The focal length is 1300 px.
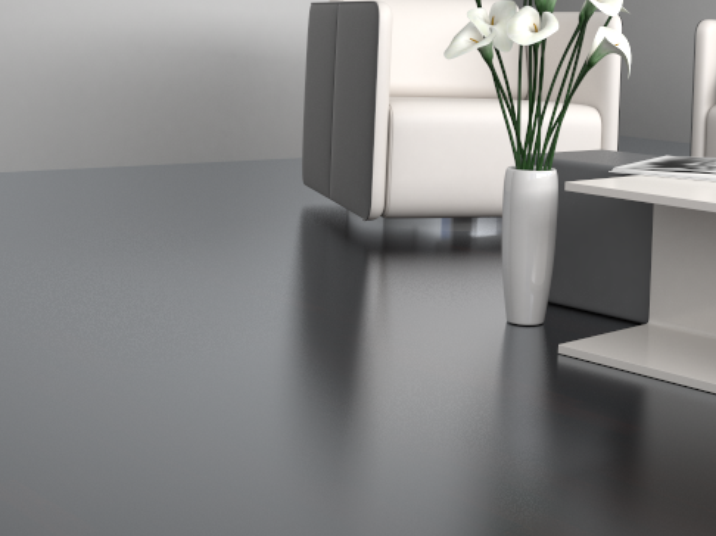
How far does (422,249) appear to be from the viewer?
11.5ft

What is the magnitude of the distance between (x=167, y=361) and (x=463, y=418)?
22.6 inches

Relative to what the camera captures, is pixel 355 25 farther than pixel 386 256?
Yes

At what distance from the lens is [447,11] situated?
4228mm

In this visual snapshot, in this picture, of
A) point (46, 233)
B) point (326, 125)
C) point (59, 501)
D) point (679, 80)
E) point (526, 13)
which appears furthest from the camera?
point (679, 80)

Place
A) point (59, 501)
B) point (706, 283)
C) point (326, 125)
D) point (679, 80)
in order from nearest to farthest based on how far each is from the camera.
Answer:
point (59, 501) → point (706, 283) → point (326, 125) → point (679, 80)

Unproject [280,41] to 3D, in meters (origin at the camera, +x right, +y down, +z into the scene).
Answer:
(-0.34, -0.97, 5.59)

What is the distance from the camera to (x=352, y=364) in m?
2.34

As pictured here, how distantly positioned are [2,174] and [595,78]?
2259 mm

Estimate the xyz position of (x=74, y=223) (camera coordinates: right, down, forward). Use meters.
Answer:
(-0.79, -0.14, 3.80)

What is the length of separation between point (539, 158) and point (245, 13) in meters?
3.06

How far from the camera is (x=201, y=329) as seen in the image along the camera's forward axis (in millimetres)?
2575

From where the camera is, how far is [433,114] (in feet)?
11.9

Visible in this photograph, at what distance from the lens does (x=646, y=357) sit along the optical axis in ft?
7.71

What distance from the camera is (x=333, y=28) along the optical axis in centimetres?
399

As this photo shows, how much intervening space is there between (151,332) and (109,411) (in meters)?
0.50

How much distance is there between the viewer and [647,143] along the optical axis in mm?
7139

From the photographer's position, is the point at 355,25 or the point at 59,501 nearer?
the point at 59,501

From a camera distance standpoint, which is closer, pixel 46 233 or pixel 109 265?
pixel 109 265

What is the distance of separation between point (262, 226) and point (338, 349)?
1.45 meters

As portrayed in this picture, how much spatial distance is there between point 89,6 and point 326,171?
1.49 m

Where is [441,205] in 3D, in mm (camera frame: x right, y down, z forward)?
(231, -172, 3665)

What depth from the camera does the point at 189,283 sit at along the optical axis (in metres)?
3.00
